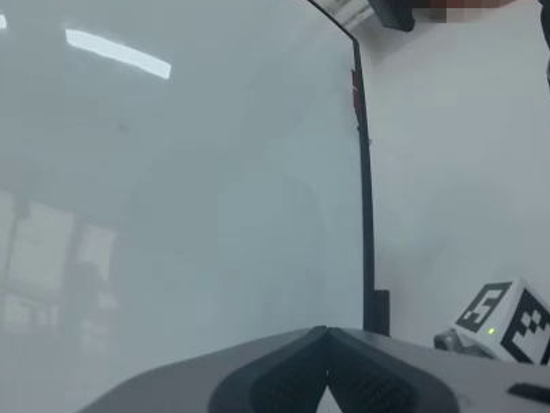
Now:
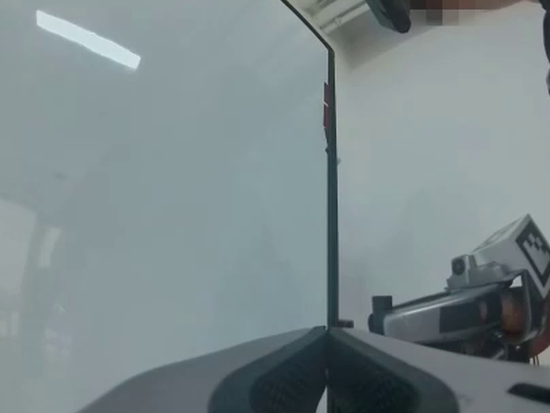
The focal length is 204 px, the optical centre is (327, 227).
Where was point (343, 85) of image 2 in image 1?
[370, 76]
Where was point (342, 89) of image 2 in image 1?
[369, 79]
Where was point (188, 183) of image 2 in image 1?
[234, 148]
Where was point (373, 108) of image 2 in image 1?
[401, 100]
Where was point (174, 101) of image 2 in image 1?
[220, 82]
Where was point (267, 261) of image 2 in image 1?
[306, 223]
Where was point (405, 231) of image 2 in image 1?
[438, 221]
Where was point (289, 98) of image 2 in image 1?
[320, 83]
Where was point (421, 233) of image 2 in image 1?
[455, 223]
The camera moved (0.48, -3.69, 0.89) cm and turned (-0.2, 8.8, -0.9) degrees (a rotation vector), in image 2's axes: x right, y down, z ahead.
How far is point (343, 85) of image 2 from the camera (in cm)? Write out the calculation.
Match in image 1: (370, 76)
Lens distortion: too large to triangulate
Depth ≈ 118.8 cm
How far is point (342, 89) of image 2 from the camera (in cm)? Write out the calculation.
Match in image 1: (369, 79)
Lens distortion: too large to triangulate
Depth ≈ 116.3 cm
